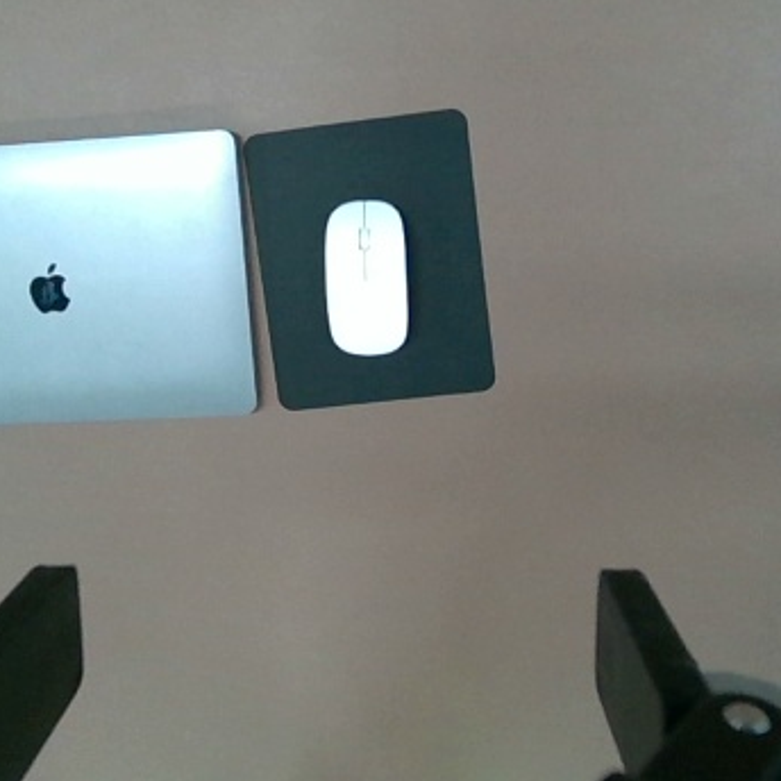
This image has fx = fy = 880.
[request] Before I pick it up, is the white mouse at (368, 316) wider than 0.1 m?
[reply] No
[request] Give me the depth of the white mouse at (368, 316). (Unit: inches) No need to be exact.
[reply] 25
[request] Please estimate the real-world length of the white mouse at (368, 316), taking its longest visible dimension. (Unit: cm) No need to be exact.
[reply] 11
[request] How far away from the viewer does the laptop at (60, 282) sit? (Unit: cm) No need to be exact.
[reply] 66
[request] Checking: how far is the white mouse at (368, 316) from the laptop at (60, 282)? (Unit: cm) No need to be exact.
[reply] 23
